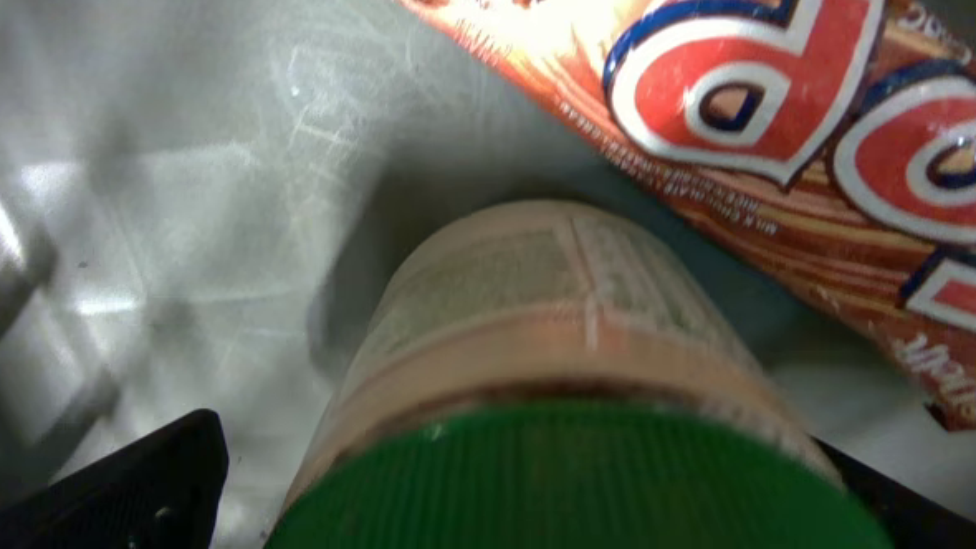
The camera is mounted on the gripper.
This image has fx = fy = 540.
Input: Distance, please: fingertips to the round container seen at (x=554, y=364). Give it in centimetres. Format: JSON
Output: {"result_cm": 4.5}
